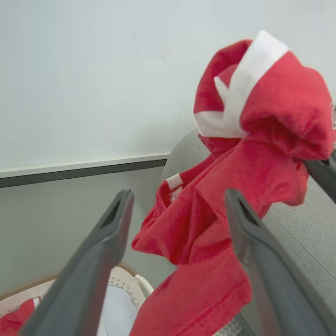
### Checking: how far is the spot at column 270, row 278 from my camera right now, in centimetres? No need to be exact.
6 centimetres

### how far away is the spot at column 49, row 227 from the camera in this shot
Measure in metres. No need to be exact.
0.64 metres

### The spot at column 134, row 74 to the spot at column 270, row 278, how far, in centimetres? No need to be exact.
70 centimetres

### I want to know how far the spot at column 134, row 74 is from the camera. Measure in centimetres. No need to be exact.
68 centimetres

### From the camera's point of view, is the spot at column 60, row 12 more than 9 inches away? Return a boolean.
true

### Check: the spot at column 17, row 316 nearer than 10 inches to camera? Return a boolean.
false

